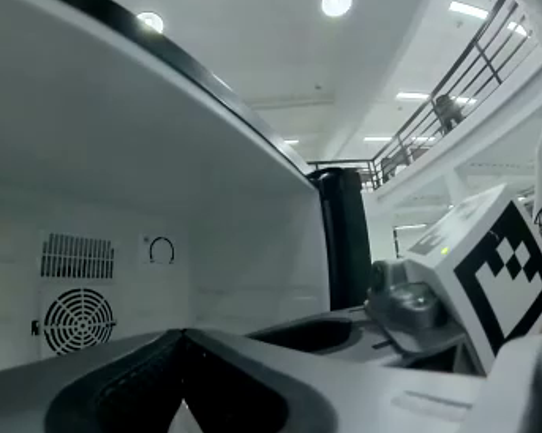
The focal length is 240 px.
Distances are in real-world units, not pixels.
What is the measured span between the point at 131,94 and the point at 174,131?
4.3cm

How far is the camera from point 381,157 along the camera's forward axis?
6984 millimetres

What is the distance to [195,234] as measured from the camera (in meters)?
0.358

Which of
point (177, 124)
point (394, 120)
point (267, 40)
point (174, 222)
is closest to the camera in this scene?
point (177, 124)

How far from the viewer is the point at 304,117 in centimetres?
762.1

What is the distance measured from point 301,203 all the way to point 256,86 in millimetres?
6725

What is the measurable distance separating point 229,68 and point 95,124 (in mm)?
6355

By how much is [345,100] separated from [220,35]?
13.539 feet

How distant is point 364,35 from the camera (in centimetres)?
482.8

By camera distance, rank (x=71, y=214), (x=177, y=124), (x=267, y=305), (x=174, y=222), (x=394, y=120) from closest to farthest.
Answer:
(x=177, y=124)
(x=71, y=214)
(x=267, y=305)
(x=174, y=222)
(x=394, y=120)

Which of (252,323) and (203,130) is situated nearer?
(203,130)

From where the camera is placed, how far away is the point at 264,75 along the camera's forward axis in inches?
224.69

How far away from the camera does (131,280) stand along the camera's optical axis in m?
0.259

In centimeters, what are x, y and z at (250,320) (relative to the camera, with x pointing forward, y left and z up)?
(29.9, 2.1, -13.3)

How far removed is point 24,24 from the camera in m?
0.041

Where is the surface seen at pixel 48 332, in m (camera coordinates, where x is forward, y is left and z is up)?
(0.150, 0.205, -0.121)

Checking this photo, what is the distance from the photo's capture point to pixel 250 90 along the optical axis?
6.169m

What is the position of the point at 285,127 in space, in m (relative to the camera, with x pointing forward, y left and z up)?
(7.976, -0.573, 2.956)

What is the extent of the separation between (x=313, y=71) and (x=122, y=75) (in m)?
6.921

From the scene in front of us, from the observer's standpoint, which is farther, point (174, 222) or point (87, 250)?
point (174, 222)

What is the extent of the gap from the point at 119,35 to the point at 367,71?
7401mm

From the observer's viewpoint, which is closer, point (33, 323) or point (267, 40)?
point (33, 323)

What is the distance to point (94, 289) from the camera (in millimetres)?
206
